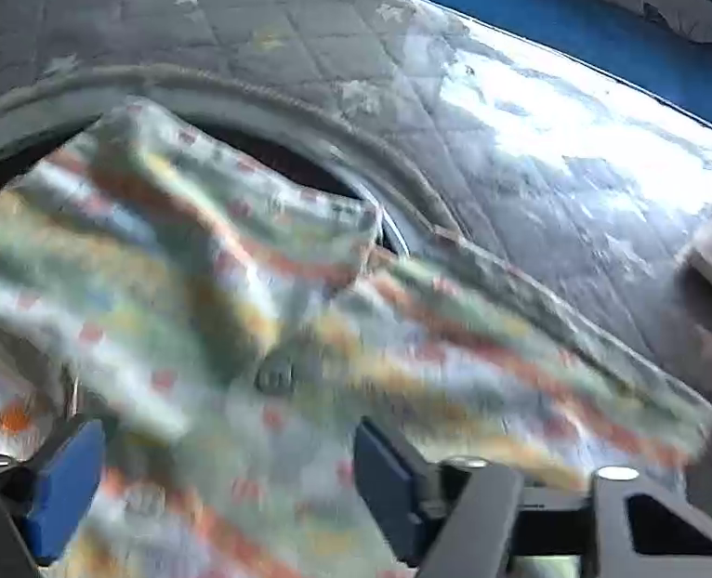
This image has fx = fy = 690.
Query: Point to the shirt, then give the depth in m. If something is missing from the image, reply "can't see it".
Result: column 228, row 308, 0.276 metres
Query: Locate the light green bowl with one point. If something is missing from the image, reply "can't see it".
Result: can't see it
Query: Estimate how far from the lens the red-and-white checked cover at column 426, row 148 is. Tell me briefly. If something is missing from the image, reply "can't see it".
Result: can't see it
